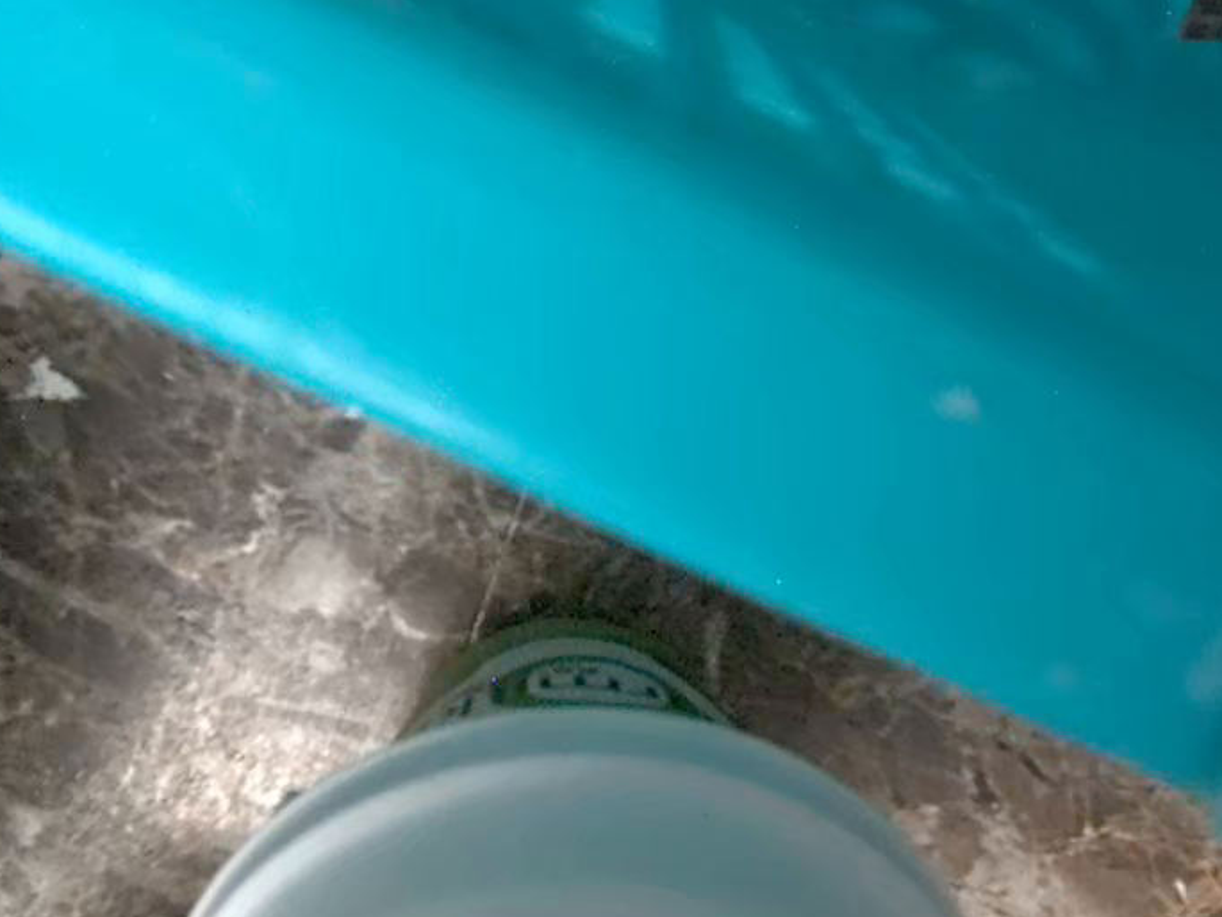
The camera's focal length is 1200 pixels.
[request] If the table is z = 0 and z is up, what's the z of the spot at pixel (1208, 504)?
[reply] Its height is 0.106 m.
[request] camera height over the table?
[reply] The camera is at 0.150 m.
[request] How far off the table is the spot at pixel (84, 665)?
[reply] Its height is 0.000 m.
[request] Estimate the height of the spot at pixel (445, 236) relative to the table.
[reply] Its height is 0.107 m.
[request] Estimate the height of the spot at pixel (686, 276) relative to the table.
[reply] It's 0.107 m up.
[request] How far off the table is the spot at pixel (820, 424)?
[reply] It's 0.107 m up.
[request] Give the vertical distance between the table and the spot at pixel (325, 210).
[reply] It's 0.107 m up.
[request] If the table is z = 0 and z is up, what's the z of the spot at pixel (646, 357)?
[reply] Its height is 0.107 m.
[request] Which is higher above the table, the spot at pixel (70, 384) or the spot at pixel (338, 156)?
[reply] The spot at pixel (338, 156) is higher.
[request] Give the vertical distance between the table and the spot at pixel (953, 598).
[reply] Its height is 0.106 m.
